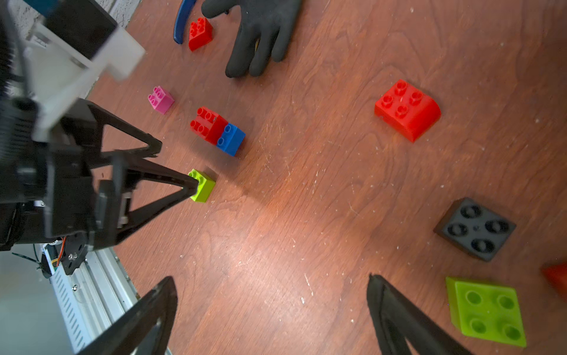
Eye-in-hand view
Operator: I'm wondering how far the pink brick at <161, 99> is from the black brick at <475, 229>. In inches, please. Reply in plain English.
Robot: The 3D distance between the black brick at <475, 229> and the pink brick at <161, 99> comes to 16 in.
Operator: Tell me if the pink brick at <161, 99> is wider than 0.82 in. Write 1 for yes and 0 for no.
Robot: 1
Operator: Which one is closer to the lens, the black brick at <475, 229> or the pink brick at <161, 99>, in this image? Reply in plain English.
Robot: Of the pink brick at <161, 99> and the black brick at <475, 229>, the one nearer the lens is the black brick.
